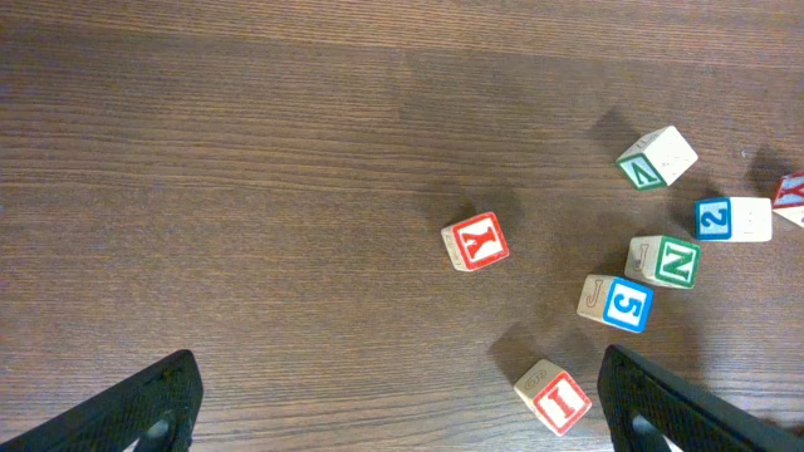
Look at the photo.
**Teleop check — nudging the hand 30cm forward, would it still be short of the red-marked cube at (x=472, y=237)? Yes or no?**
No

**quick check: the red-marked cube at (x=472, y=237) left or right of the tool tip**
Right

